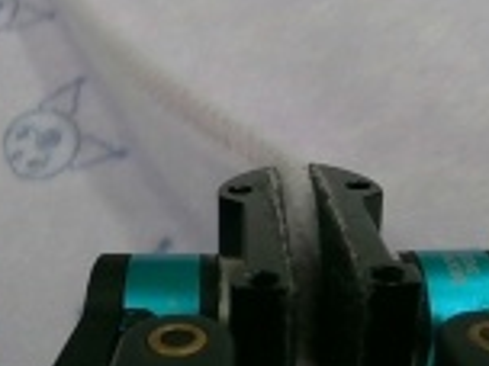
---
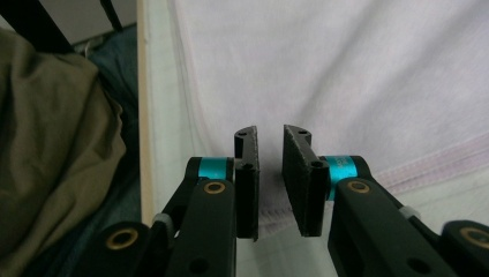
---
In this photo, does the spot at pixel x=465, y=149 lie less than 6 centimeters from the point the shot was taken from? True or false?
False.
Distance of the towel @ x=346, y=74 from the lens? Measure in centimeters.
Along the camera's viewing axis, the towel @ x=346, y=74 is 14.3 centimeters out.
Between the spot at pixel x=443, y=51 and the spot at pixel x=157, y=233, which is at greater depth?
Of the spot at pixel x=443, y=51 and the spot at pixel x=157, y=233, the camera is farther from the spot at pixel x=443, y=51.
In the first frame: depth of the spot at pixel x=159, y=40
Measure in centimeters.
The estimated depth of the spot at pixel x=159, y=40 from the camera is 16.4 centimeters.
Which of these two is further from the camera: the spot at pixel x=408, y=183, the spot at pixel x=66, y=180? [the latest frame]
From the camera's viewpoint, the farther of the spot at pixel x=408, y=183 and the spot at pixel x=66, y=180 is the spot at pixel x=66, y=180.
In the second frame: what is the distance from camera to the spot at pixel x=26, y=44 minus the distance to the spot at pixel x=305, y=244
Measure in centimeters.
The additional distance from the camera to the spot at pixel x=26, y=44, beyond the spot at pixel x=305, y=244, is 15.6 centimeters.
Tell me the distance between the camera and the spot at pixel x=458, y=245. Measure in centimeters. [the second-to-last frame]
The camera sees the spot at pixel x=458, y=245 at a depth of 10.9 centimeters.
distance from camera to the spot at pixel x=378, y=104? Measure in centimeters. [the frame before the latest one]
The z-distance from the camera to the spot at pixel x=378, y=104 is 14.5 centimeters.
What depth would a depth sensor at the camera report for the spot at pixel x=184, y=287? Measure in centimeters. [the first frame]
The image puts the spot at pixel x=184, y=287 at a depth of 8.6 centimeters.
